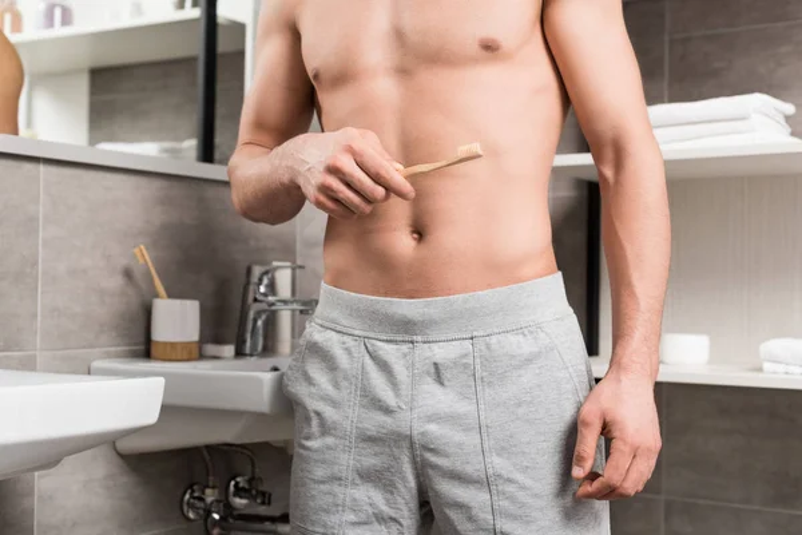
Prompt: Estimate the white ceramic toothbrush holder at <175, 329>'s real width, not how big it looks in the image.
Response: roughly 0.08 metres

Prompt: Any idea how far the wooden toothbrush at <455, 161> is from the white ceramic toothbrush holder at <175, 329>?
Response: roughly 0.94 metres

